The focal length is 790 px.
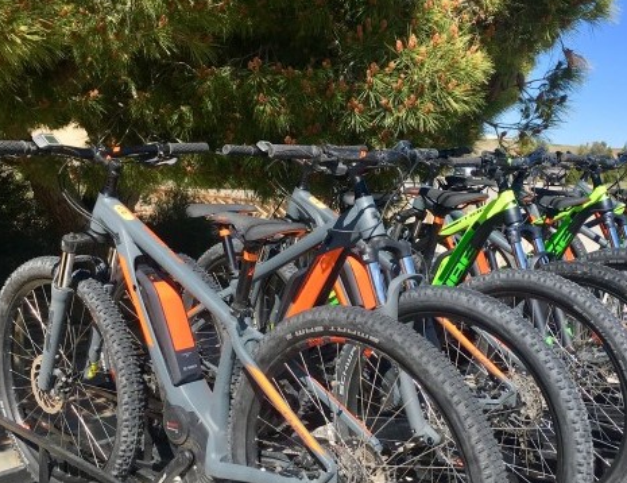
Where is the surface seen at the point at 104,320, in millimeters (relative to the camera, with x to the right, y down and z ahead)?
(-772, 294, 2961)

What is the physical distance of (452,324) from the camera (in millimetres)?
2811

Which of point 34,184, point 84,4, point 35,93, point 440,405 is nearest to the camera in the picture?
point 440,405

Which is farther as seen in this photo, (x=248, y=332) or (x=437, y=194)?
(x=437, y=194)

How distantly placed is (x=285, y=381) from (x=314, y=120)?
8.79 ft

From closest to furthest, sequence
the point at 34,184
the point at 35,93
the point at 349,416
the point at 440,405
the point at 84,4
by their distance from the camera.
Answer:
1. the point at 440,405
2. the point at 349,416
3. the point at 84,4
4. the point at 35,93
5. the point at 34,184

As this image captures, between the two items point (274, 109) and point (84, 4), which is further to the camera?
point (274, 109)

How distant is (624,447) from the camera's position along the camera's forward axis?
2517 millimetres

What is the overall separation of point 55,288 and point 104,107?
1.97 m

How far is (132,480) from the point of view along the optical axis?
10.2 ft

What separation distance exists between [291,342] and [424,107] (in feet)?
8.67

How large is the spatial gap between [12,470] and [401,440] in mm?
1649

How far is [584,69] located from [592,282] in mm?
5334

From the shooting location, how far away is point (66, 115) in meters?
4.77

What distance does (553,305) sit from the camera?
2721 mm

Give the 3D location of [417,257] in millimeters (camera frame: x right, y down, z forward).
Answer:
(403, 60, 3041)

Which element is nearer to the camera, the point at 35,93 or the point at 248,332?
the point at 248,332

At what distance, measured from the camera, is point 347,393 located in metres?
2.69

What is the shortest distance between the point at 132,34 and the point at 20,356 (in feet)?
5.25

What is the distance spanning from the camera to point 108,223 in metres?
3.04

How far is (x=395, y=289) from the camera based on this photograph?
2511 millimetres

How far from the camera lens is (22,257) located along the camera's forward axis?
28.2 ft

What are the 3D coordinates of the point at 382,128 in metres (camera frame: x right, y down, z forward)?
(0.42, -0.69, 4.85)
